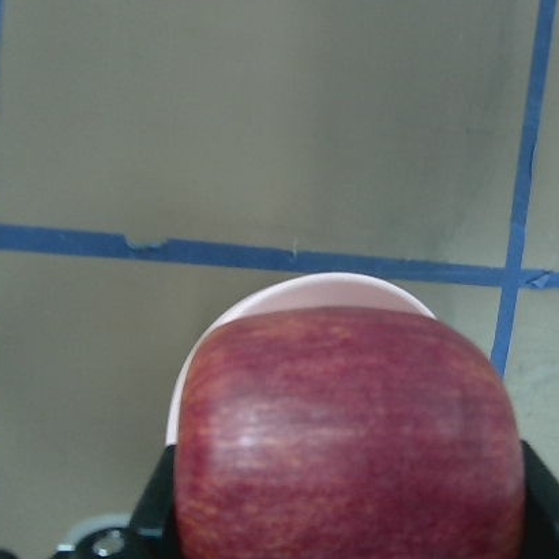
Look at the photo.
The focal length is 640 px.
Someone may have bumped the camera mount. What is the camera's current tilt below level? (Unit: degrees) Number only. 71
